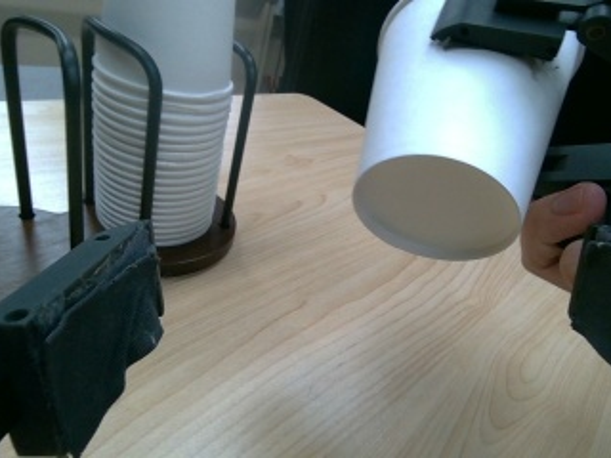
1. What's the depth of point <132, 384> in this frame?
7.8 inches
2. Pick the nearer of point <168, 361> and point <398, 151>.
point <398, 151>
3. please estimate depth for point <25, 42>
49.9 inches
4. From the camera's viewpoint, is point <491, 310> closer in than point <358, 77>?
yes
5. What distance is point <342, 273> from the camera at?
12.1 inches
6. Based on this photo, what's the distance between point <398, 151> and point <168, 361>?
6.3 inches
